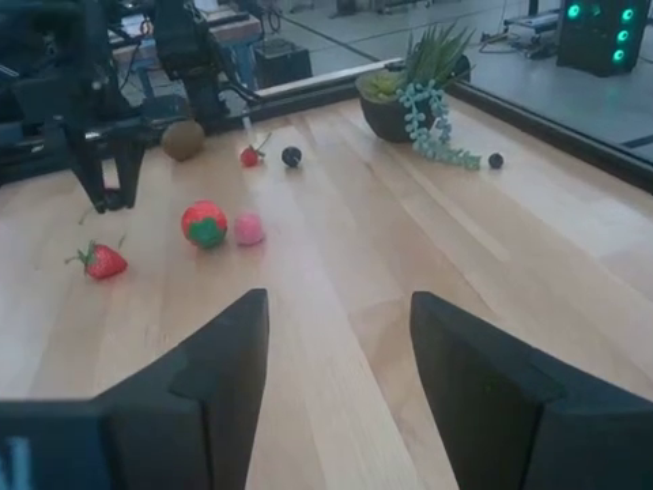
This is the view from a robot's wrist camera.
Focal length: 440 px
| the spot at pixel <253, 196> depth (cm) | 48.8 |
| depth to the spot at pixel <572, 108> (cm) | 245.0 |
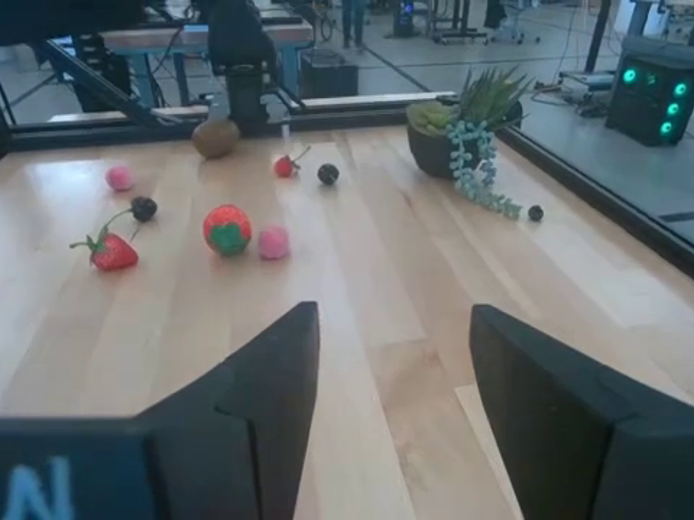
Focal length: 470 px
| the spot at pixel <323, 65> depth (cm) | 249.1 |
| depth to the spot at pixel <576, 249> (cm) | 42.2 |
